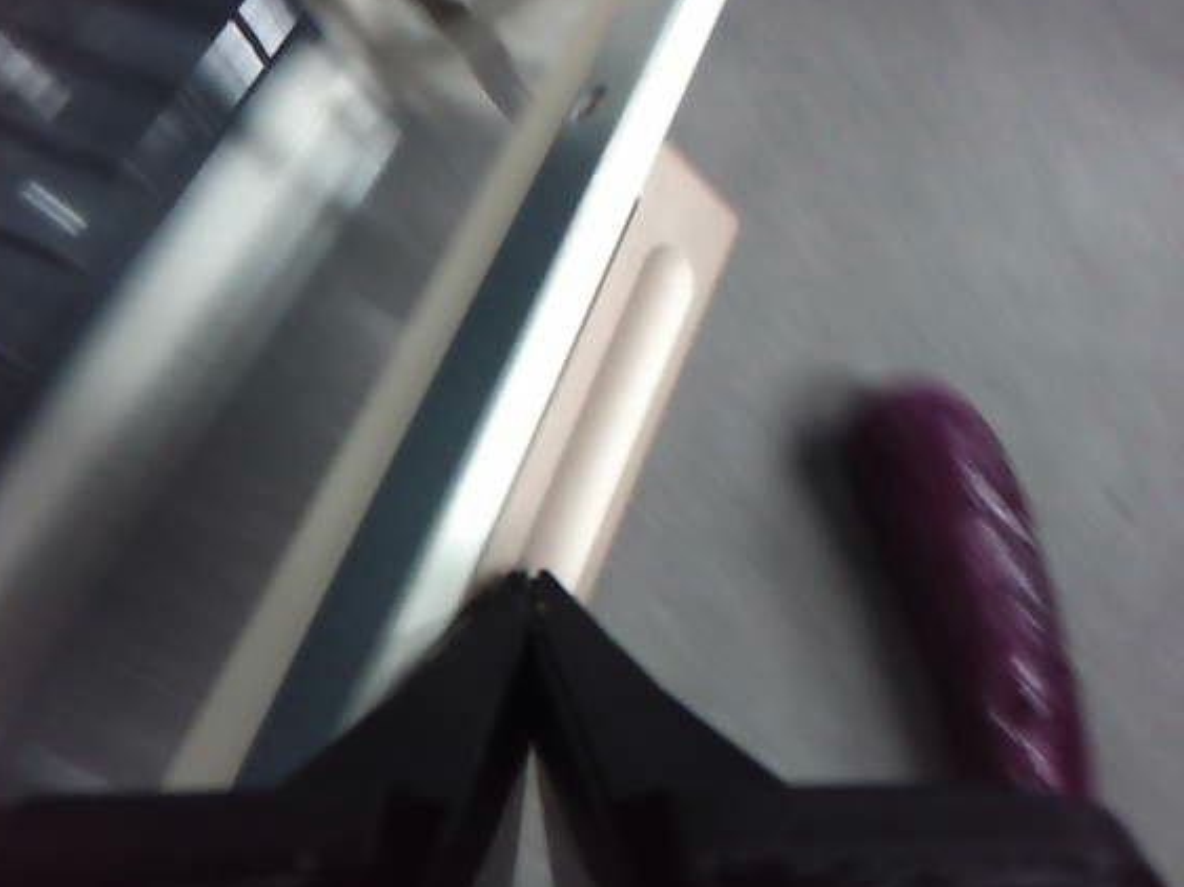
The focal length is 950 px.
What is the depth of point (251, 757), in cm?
12.1
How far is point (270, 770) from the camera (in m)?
0.115
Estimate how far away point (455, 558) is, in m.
0.117
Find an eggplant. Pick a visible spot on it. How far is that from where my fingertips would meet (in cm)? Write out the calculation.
Where the fingertips would meet: pixel (534, 640), depth ≈ 12.3 cm
Eggplant: pixel (928, 471), depth ≈ 26.6 cm
Ahead = object depth - fingertip depth = 26.6 - 12.3 = 14.3 cm
Right of the fingertips ≈ 11.1 cm
Down from the fingertips ≈ -1.3 cm
Total distance = √(ahead² + right² + down²) = √(14.3² + 11.1² + (-1.3)²) = 18.1 cm
